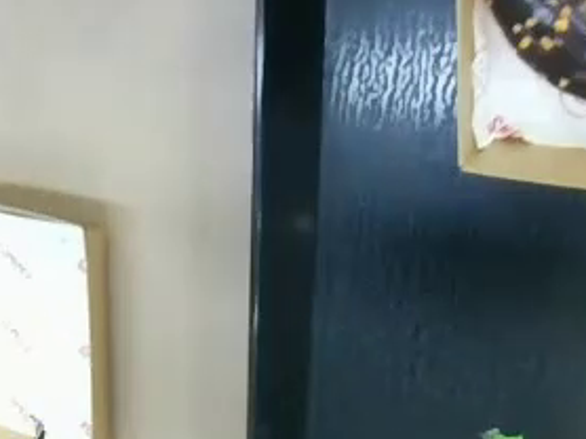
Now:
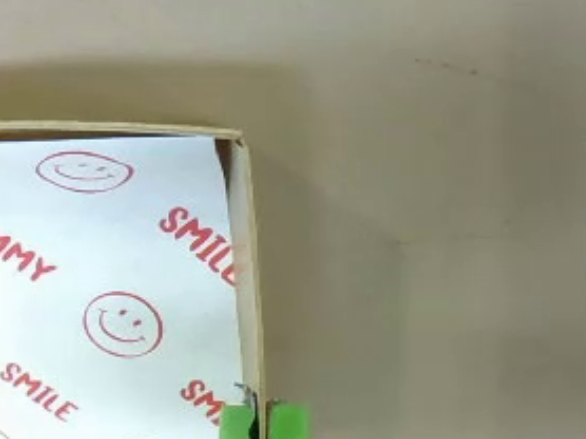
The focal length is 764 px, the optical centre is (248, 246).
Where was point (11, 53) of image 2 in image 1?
[13, 172]
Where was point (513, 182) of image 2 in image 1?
[193, 269]
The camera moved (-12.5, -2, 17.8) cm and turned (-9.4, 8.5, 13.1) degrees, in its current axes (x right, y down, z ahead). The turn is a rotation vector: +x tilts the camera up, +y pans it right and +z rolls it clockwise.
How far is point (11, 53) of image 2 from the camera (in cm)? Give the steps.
Match in image 1: (13, 172)
Lens distortion: too large to triangulate
Depth ≈ 14.0 cm
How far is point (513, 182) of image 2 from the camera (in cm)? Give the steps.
Match in image 1: (193, 269)
Lens distortion: too large to triangulate
Depth ≈ 13.9 cm
